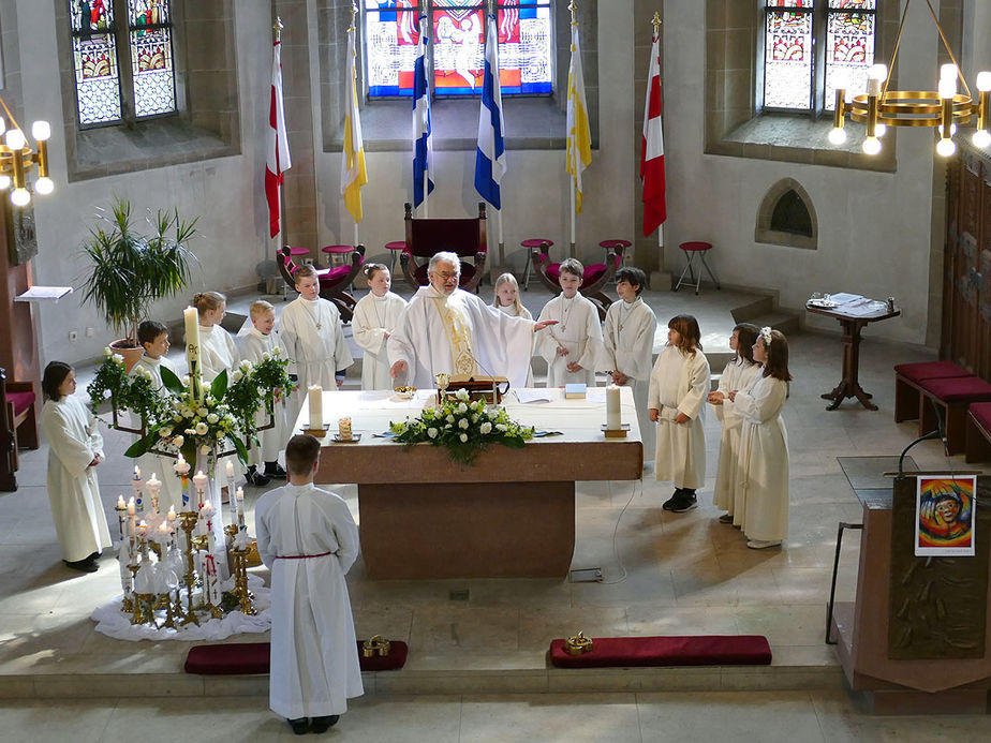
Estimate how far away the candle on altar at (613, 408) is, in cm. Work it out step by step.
Opposite edges: (613, 384), (614, 431)
Actual size ≈ 27.3 cm
Apparent size = √((614 - 613)² + (431 - 384)²) = 47 px
Focal length ≈ 1410 px
Depth = focal length × actual size / apparent size = 1410 × 27.3 / 47 = 819.0 cm
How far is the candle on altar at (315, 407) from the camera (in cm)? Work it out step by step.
Opposite edges: (314, 385), (316, 430)
Actual size ≈ 27.5 cm
Apparent size = √((316 - 314)² + (430 - 385)²) = 45 px
Depth = focal length × actual size / apparent size = 1410 × 27.5 / 45 = 861.7 cm
